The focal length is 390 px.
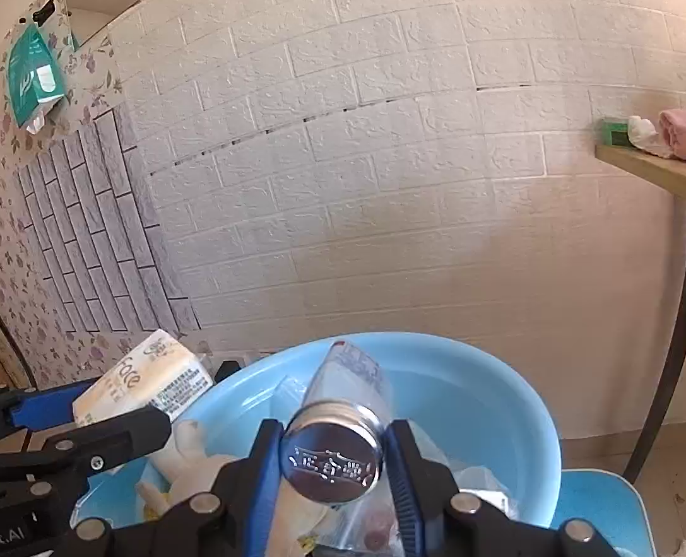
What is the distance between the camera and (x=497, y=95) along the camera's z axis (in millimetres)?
542

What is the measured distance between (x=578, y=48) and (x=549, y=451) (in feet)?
2.047

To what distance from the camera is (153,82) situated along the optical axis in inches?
26.34

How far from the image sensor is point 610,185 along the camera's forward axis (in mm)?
539

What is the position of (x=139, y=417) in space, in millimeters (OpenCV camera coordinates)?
(-77, 50, 125)

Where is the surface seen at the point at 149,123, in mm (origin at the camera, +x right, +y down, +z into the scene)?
(-406, -344, 712)

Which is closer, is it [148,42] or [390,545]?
[390,545]

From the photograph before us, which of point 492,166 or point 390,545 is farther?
point 492,166

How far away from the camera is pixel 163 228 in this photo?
2.671 feet

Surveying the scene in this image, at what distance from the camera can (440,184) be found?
0.632 metres

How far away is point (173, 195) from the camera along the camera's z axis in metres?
0.774

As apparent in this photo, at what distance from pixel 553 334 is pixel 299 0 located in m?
0.775

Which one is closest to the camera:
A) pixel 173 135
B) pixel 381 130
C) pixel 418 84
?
pixel 418 84

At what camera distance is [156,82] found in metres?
0.668

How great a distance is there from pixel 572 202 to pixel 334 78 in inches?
17.77

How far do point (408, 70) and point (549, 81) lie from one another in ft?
0.762

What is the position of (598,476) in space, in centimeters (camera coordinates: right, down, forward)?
(20.1, 14.5, 22.3)

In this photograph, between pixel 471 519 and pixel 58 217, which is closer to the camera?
pixel 471 519

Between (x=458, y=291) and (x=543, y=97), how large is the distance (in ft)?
1.268

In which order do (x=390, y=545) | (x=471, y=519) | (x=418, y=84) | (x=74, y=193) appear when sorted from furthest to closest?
(x=74, y=193), (x=418, y=84), (x=390, y=545), (x=471, y=519)

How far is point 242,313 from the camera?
855 millimetres

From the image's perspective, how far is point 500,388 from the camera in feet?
0.748

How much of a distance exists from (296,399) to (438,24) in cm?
58.9
